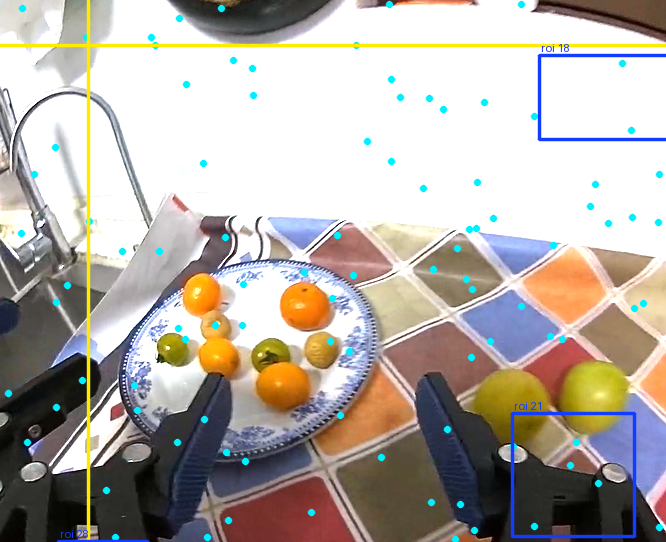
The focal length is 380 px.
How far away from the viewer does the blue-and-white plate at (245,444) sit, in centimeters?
22.0
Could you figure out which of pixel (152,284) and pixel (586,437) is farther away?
pixel (152,284)
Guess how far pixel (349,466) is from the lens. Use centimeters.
21.3
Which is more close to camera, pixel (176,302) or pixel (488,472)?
pixel (488,472)
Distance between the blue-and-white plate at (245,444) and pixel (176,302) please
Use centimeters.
18.1
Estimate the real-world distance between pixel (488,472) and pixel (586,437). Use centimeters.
20.0
